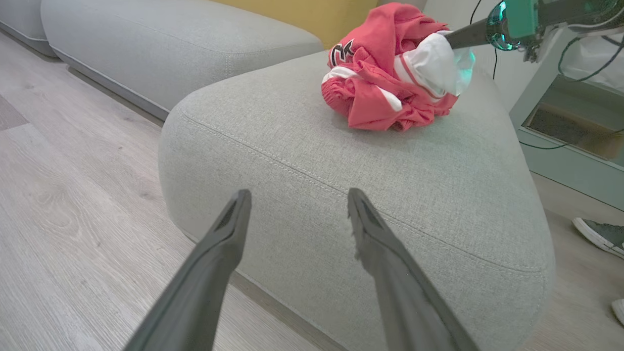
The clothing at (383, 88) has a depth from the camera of 0.289 m.
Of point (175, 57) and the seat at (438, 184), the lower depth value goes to the seat at (438, 184).
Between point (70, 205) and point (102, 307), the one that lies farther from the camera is point (70, 205).
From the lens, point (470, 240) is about 0.255 m away.
